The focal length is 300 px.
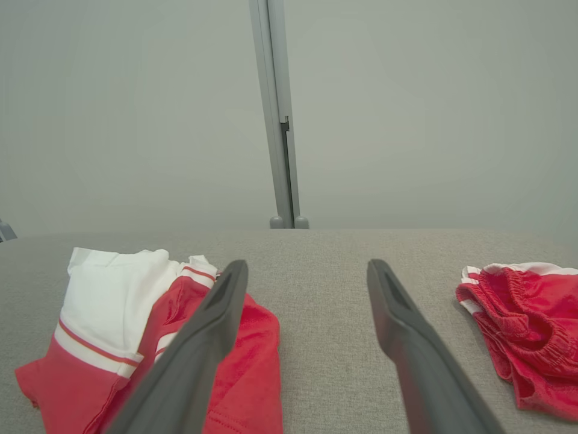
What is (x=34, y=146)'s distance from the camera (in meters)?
0.883

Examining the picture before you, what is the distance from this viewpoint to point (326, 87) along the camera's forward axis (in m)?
0.684

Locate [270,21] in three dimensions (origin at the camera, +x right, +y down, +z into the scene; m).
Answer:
(-0.042, -0.420, 0.663)

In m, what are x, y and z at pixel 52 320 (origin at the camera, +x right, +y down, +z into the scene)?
(-0.272, 0.119, 0.332)

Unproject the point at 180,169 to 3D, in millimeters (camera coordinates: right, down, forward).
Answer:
(-302, -130, 837)

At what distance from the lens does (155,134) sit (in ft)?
2.651

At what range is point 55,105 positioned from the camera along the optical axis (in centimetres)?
82.0

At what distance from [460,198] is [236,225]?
1.981ft

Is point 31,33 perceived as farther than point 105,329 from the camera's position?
Yes

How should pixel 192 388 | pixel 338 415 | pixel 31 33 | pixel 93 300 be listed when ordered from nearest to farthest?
pixel 192 388, pixel 338 415, pixel 93 300, pixel 31 33

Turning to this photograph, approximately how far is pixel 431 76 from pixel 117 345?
0.720 meters

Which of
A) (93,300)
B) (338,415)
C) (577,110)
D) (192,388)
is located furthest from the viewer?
(577,110)

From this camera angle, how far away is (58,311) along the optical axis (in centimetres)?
34.7

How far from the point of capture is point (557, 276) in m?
0.276

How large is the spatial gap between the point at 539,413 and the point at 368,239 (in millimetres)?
287

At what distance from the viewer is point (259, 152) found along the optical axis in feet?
2.561

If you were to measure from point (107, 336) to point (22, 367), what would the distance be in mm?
104

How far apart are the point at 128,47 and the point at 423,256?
2.611 ft

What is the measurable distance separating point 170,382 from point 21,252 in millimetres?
650

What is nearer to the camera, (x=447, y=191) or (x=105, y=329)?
(x=105, y=329)

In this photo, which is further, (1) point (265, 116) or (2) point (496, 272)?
(1) point (265, 116)

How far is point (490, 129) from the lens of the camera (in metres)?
0.653

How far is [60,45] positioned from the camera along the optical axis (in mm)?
752
